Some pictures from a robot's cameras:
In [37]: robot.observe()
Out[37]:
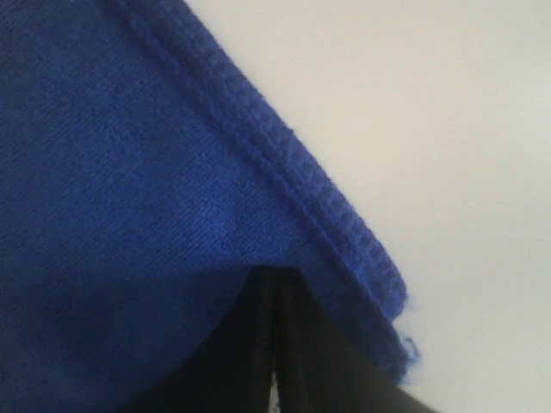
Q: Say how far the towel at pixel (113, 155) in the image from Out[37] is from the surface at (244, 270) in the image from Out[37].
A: 43 millimetres
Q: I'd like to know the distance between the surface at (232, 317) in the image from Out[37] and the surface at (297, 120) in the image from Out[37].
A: 53 millimetres
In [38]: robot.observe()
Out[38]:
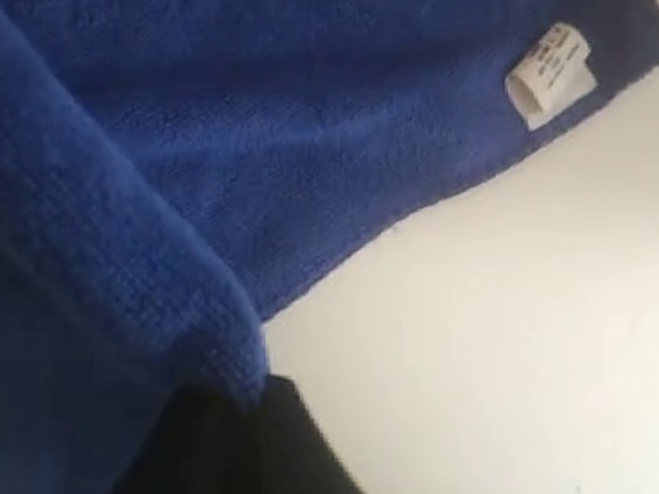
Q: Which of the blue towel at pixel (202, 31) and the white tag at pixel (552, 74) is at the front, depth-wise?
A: The blue towel
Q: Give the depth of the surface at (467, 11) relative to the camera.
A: 242 millimetres
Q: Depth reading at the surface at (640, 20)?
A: 279 millimetres
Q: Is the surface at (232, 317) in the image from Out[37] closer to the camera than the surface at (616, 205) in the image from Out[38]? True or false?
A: True
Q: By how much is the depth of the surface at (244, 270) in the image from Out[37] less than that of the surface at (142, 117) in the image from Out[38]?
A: 79 millimetres
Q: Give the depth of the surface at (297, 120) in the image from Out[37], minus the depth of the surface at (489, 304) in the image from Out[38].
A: -147 millimetres
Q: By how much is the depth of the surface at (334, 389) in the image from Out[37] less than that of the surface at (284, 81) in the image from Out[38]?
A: 146 millimetres
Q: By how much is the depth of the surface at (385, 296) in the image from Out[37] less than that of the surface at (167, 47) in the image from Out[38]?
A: 81 millimetres
